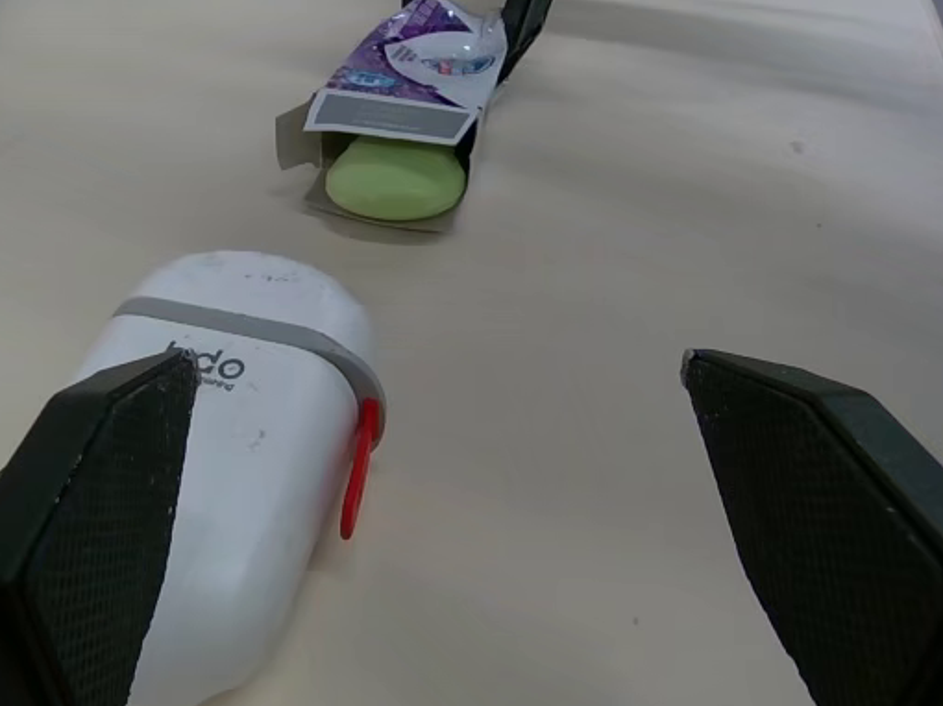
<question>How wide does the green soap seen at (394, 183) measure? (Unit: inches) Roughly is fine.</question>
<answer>1 in.</answer>
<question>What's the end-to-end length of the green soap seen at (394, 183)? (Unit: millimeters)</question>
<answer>53 mm.</answer>
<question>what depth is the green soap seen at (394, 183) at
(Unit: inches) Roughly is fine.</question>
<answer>11 in.</answer>
